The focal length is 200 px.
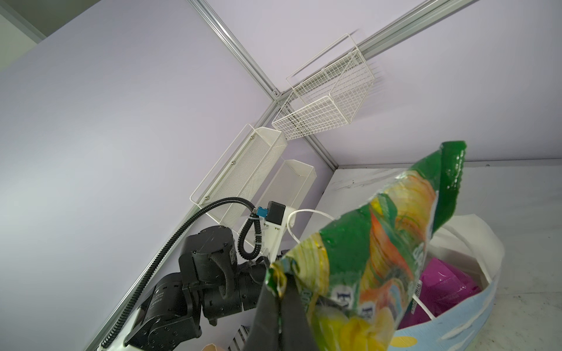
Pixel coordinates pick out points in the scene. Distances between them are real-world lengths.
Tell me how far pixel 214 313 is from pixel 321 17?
1.946 feet

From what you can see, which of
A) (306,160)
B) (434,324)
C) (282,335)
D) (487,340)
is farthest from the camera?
(306,160)

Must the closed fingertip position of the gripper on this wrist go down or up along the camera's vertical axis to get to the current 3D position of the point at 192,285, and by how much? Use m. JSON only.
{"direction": "down", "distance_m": 0.088}

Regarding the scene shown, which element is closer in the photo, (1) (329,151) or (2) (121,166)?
(2) (121,166)

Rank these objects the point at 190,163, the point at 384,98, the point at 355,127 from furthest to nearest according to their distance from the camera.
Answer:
the point at 355,127 > the point at 190,163 > the point at 384,98

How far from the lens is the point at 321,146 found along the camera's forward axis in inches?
35.61

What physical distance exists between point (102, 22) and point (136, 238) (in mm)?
574

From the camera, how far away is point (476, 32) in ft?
1.135

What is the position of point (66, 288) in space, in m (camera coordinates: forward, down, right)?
(0.501, 0.280, -0.538)

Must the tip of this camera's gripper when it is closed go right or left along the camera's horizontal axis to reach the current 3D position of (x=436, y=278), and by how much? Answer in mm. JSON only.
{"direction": "right", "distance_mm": 260}

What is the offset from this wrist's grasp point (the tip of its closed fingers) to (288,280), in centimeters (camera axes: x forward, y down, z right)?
(-1.3, -0.8, 0.4)

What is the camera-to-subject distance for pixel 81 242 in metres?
0.517

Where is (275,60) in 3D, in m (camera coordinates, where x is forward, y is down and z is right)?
(0.665, -0.348, -0.006)

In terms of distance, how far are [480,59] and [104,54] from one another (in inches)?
34.89

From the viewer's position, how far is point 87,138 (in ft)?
1.718

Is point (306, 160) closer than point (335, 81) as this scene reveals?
No

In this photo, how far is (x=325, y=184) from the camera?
3.072 feet

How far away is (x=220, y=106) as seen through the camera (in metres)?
0.697

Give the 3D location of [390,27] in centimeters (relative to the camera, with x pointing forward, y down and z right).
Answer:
(39.8, -27.2, 23.1)

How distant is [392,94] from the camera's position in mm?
523

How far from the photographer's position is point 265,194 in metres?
0.746

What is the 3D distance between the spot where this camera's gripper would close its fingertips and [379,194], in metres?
0.071

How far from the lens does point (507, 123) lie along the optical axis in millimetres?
423

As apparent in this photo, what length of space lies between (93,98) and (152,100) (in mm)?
138

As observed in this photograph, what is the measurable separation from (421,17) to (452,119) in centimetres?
25.3

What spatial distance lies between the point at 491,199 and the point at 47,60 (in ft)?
3.616

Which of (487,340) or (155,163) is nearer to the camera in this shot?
(487,340)
